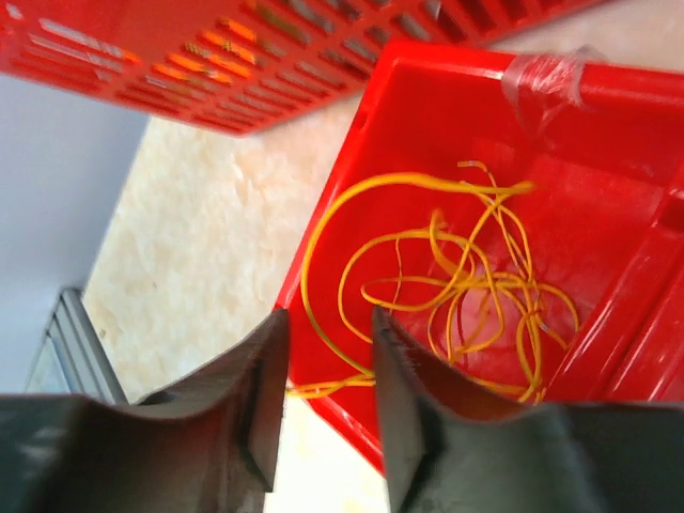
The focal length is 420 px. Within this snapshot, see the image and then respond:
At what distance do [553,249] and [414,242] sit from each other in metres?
0.06

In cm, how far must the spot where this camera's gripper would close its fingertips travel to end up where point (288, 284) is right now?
4.0

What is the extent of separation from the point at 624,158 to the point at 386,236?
0.312 feet

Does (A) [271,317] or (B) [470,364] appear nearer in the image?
(A) [271,317]

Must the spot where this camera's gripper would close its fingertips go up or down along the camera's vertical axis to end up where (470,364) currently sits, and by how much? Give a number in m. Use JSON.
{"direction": "down", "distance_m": 0.031}

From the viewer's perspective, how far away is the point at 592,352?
0.374 feet

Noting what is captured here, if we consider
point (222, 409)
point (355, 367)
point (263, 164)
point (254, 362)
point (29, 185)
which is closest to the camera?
point (222, 409)

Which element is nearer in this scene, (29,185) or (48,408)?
(48,408)

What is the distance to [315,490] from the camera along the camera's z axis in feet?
0.84

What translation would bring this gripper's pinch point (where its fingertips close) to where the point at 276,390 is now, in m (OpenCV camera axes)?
(-0.012, 0.012, -0.047)

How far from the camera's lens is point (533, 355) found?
0.605ft

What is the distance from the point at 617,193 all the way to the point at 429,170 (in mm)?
79

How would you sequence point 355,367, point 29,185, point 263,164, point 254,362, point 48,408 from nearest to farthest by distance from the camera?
point 48,408
point 254,362
point 355,367
point 263,164
point 29,185

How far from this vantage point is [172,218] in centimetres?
40.8

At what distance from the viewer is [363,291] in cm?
19.7

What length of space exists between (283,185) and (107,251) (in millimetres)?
302

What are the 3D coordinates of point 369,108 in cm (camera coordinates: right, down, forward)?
(1.1, -6.0, 16.6)

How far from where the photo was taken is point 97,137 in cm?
49.6

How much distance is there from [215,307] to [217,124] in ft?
0.47

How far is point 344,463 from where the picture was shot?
246 mm

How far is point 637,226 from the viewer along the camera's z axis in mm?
168

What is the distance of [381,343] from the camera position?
0.11m

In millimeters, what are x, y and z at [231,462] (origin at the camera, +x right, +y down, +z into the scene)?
(-16, 29, 60)

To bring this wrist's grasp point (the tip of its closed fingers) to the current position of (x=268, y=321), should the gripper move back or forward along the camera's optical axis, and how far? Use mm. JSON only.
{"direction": "back", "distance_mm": 22}

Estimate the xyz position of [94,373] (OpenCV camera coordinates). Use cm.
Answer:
(-28.0, 12.9, 47.0)

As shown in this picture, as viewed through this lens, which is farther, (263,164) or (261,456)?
(263,164)

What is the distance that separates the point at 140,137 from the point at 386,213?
0.45 meters
